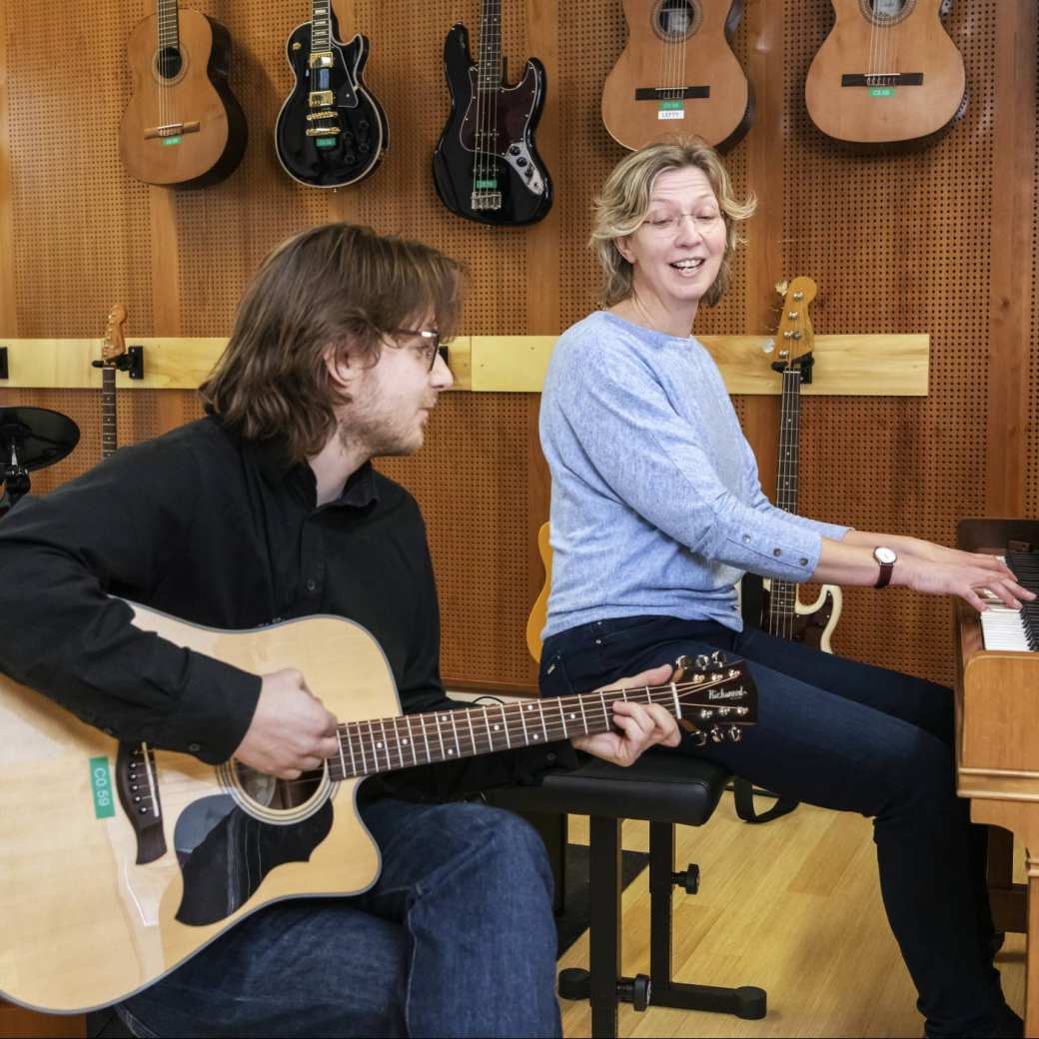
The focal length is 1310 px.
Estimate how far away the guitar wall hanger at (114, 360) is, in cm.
467.6
